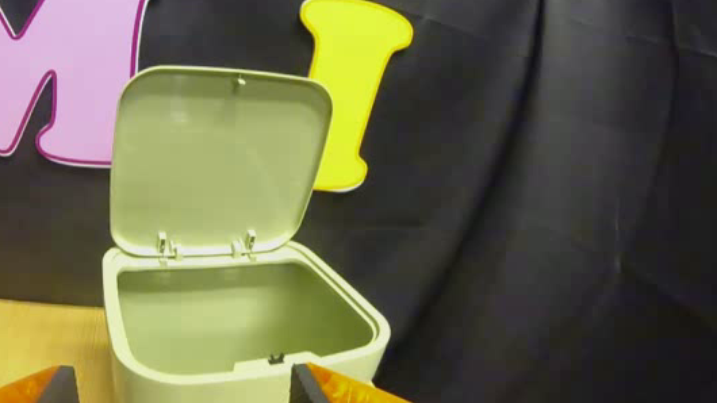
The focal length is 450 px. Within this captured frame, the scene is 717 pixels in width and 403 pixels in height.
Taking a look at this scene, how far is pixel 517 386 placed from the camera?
30.05 inches

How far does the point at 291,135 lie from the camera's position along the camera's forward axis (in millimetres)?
384

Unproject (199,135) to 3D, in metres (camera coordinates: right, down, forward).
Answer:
(-0.127, -0.061, 0.334)

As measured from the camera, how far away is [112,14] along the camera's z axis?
393 millimetres

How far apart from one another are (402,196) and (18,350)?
0.673 metres

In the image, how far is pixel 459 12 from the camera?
605 mm

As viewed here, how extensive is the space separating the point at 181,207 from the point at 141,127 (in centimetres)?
9.6

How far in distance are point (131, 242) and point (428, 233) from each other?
0.565m

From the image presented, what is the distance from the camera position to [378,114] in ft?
2.044

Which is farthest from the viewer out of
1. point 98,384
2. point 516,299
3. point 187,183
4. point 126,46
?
point 516,299

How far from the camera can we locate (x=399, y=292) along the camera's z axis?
86.8cm

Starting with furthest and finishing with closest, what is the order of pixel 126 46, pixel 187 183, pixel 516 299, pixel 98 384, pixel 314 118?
pixel 516 299, pixel 98 384, pixel 126 46, pixel 314 118, pixel 187 183

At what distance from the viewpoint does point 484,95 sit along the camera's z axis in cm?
69.9

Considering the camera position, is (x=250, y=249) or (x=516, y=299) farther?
(x=516, y=299)

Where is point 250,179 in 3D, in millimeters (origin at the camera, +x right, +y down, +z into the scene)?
(-97, -23, 387)

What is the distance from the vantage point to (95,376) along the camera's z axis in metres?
0.486

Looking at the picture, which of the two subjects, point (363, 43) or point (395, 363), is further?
point (395, 363)

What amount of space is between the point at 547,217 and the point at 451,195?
0.611ft

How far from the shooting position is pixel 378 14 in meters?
0.537

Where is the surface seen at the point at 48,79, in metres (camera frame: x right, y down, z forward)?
(-0.346, -0.167, 0.391)

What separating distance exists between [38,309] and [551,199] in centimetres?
91.0

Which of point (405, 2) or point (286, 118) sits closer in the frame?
point (286, 118)

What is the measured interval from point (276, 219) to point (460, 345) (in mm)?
580
